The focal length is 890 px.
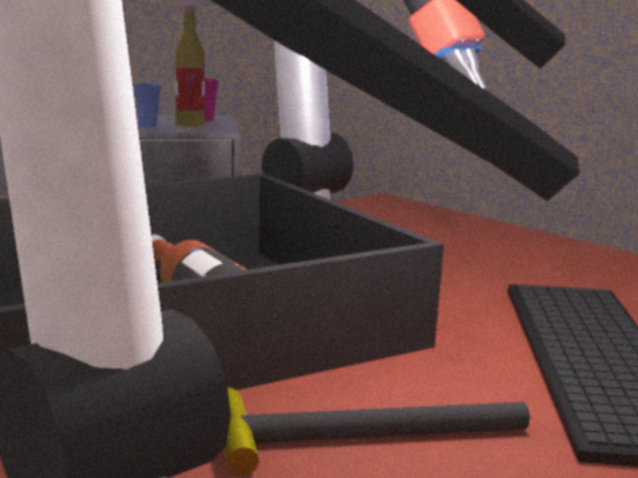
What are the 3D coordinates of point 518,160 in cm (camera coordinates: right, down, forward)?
(5.4, -2.1, 24.9)

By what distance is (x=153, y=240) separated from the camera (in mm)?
1170

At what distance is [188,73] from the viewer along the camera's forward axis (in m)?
2.247

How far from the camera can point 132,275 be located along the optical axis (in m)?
0.526

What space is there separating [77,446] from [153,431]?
0.051m

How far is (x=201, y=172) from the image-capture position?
2.208m

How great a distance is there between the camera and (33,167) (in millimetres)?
503

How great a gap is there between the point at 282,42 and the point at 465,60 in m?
0.898

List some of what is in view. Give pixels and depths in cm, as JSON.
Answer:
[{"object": "hammer", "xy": [359, 425], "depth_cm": 77.6}, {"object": "keyboard", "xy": [615, 385], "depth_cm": 88.6}]

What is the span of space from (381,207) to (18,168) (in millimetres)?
1141

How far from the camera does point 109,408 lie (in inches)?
19.95

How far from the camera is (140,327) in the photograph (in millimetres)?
532

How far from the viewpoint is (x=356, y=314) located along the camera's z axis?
3.039ft

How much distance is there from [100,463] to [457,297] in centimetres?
73.2

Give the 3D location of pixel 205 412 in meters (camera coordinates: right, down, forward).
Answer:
(-0.071, 0.109, 0.550)
